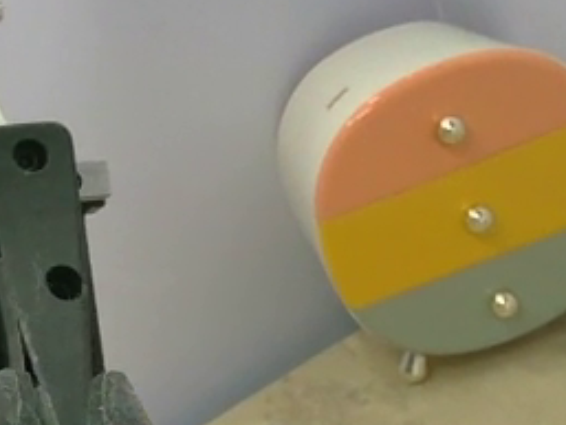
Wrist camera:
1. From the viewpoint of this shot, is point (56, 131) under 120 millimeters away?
no
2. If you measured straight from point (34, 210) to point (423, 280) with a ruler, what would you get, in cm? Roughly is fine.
60
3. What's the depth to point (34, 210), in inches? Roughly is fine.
8
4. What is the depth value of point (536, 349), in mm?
827
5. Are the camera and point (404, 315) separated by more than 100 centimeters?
no
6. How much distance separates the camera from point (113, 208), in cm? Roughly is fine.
82
